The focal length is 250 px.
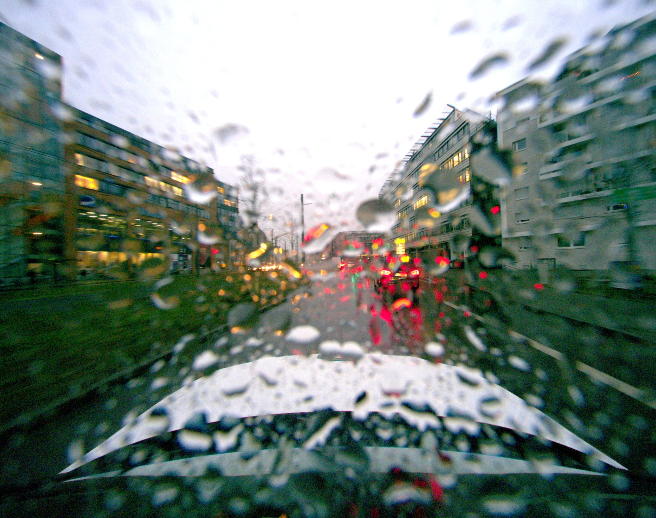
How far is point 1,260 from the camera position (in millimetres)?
29931

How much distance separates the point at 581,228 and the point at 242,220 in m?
31.5

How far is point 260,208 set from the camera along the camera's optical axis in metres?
10.7

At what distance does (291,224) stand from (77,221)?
3728 centimetres

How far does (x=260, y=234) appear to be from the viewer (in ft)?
34.5

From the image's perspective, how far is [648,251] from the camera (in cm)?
2101

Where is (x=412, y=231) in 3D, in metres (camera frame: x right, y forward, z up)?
(18.39, 54.40, 5.98)

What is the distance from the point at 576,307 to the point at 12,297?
2561 centimetres

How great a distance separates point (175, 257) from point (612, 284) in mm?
62625

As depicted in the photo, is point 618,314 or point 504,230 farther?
point 504,230

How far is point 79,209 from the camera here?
38.2 meters

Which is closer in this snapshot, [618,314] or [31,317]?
[618,314]

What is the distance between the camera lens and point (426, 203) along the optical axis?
5268cm

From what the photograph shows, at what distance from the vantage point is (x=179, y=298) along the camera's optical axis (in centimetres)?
1159

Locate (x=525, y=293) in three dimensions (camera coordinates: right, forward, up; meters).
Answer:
(7.85, 9.83, -1.37)

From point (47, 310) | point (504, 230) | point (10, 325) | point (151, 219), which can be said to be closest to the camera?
point (10, 325)

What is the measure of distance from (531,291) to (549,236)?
2256 centimetres

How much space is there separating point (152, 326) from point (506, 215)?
116 feet

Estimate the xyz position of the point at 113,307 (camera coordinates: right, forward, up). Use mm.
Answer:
(-7914, 9533, -1757)

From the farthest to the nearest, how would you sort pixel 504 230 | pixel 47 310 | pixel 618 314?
pixel 504 230 > pixel 47 310 > pixel 618 314

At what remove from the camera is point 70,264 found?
121ft

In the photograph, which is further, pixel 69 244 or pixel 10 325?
pixel 69 244

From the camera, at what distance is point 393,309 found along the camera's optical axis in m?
10.6
